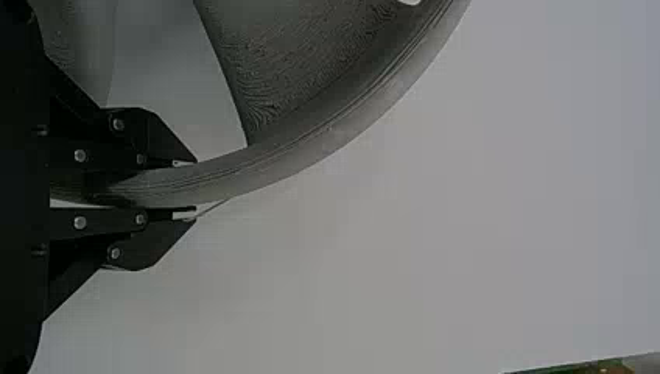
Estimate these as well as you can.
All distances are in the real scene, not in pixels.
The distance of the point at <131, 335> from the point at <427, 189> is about 0.227 m.
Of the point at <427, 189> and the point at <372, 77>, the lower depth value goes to the point at <372, 77>.
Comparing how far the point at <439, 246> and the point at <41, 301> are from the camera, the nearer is the point at <41, 301>.
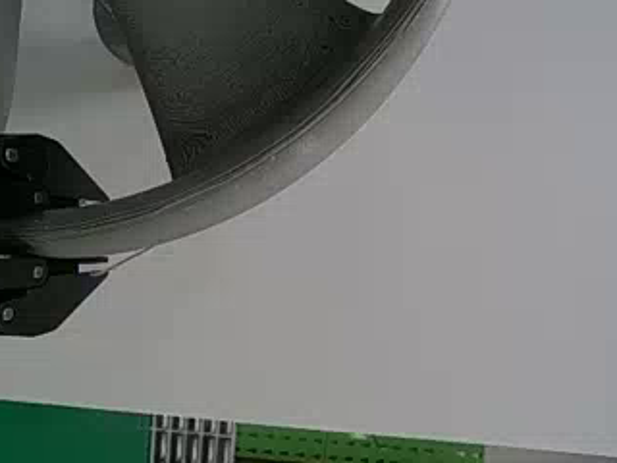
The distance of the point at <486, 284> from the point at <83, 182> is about 0.316 m.
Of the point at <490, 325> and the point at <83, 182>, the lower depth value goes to the point at <83, 182>.
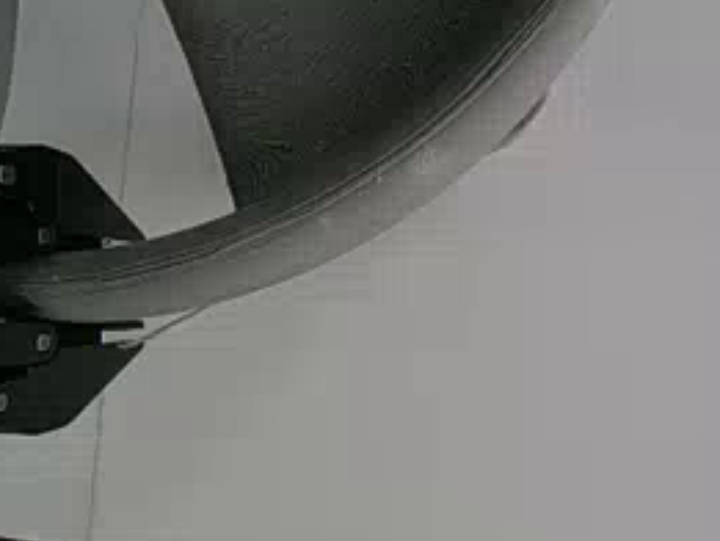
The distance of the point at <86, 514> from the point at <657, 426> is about 0.347 m.
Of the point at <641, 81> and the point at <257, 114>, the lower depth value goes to the point at <257, 114>.
